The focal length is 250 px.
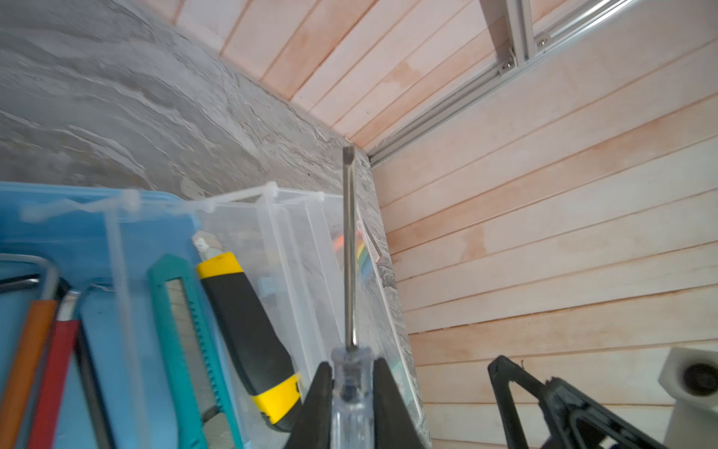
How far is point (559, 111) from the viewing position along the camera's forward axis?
0.481m

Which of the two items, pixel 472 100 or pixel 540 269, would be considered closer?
pixel 540 269

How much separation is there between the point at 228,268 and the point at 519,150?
0.574 metres

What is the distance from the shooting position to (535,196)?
491mm

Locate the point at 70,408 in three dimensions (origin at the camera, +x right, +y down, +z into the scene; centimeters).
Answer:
(-19.1, 11.1, 17.0)

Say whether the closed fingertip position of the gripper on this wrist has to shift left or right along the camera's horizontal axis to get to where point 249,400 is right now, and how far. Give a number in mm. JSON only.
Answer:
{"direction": "left", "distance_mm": 73}

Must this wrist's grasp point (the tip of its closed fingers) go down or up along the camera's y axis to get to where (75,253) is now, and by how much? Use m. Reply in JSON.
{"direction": "up", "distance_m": 0.036}

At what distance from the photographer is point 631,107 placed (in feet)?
1.384

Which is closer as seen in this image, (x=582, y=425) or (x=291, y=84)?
(x=582, y=425)

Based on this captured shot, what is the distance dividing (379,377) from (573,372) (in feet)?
1.776

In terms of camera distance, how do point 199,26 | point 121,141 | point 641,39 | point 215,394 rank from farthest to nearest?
point 641,39, point 199,26, point 121,141, point 215,394

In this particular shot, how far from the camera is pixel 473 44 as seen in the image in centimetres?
49.0

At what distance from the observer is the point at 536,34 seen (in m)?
0.479

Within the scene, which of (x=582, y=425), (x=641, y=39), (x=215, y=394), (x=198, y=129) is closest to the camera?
(x=582, y=425)

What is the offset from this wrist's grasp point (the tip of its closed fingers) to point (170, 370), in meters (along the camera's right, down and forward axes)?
(-0.109, 0.028, 0.059)

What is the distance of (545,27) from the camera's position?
47.1 cm

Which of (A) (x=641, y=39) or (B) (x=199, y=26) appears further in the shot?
(A) (x=641, y=39)

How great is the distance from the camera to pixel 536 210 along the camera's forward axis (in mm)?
487

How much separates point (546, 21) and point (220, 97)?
1.916 ft

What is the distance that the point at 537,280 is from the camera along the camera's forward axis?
474 mm

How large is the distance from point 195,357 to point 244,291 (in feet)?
0.165

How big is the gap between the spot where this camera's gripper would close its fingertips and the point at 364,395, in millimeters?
21

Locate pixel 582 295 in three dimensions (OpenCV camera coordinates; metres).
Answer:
(0.400, 0.103, 0.434)

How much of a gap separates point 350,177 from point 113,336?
232 millimetres

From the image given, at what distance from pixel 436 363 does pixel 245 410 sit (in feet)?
1.621

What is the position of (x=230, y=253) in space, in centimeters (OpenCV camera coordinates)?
(-9.6, 1.6, 20.1)

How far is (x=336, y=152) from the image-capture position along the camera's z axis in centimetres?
55.1
